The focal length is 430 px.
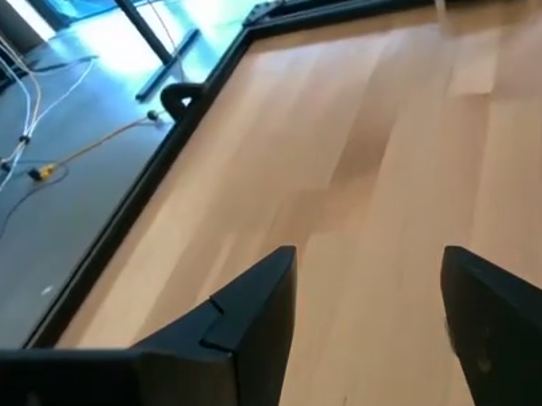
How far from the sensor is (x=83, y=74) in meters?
3.716

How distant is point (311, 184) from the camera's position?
434mm

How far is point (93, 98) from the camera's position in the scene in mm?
3286

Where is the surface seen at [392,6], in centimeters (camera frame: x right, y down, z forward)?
(16.7, -27.1, 57.2)

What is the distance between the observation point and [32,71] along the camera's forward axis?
4.327 metres

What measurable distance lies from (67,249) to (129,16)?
1.576 metres

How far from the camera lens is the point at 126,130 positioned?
2.720 meters

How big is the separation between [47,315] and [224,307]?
1.506 ft

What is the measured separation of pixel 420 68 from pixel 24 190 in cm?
282.4

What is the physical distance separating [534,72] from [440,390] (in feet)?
1.034

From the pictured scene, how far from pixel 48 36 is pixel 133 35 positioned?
1409 millimetres

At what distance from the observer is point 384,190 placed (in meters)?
0.384

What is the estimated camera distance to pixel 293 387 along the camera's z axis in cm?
30.9

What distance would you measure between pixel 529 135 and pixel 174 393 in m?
0.388

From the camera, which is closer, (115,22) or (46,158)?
(46,158)

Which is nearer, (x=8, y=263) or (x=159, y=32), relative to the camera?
(x=8, y=263)

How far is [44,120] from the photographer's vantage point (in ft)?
11.213

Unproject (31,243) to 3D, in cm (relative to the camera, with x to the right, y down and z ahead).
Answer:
(-119.2, 20.5, 235.9)

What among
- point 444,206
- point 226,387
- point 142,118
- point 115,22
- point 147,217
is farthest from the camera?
point 115,22

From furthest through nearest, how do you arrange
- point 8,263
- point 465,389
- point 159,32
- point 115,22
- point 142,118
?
point 115,22 → point 159,32 → point 142,118 → point 8,263 → point 465,389

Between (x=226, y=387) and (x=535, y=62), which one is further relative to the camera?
(x=535, y=62)

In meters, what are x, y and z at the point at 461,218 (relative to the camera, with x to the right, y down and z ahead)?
(0.152, 0.012, 0.328)

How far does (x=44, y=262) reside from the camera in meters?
2.190
